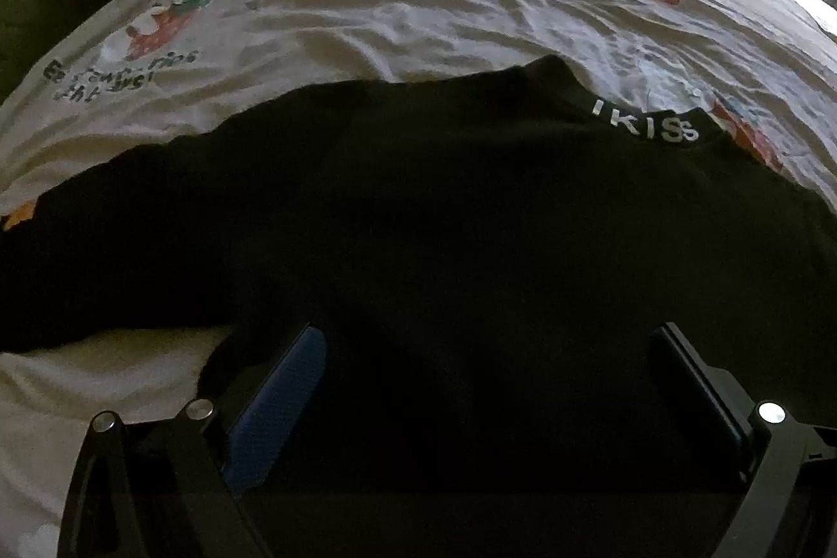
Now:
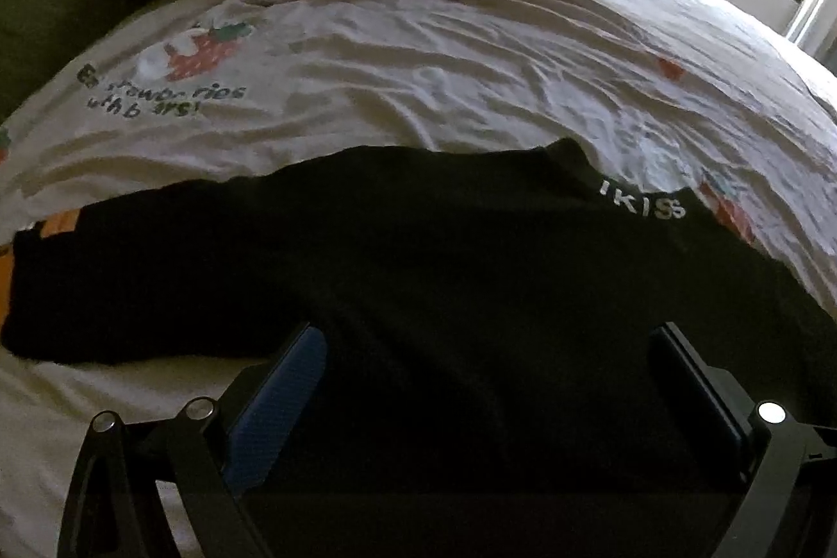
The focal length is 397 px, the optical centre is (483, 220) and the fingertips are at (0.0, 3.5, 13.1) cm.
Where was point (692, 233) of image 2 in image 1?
[708, 160]
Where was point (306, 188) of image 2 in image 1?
[254, 140]
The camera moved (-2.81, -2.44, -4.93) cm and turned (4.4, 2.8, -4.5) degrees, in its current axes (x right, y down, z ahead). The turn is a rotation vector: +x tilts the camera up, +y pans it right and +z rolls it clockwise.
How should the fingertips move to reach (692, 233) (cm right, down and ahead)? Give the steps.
In image 1: (708, 160)
Lens distortion: too large to triangulate
Depth by eye ≈ 31.3 cm
Right of the camera ≈ 18.3 cm
Down from the camera ≈ 1.1 cm
From the fingertips = (right, down, depth) − fingertips = (18.3, 1.1, 31.3) − (0.0, 3.5, 13.1) = (18.3, -2.4, 18.2) cm
Would closing now pinch that exact spot? no
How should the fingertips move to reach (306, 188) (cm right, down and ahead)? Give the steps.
In image 1: (254, 140)
Lens distortion: too large to triangulate
Depth by eye ≈ 25.0 cm
Right of the camera ≈ -12.0 cm
Down from the camera ≈ -2.2 cm
From the fingertips = (right, down, depth) − fingertips = (-12.0, -2.2, 25.0) − (0.0, 3.5, 13.1) = (-12.0, -5.7, 11.9) cm
Would closing now pinch that exact spot? no
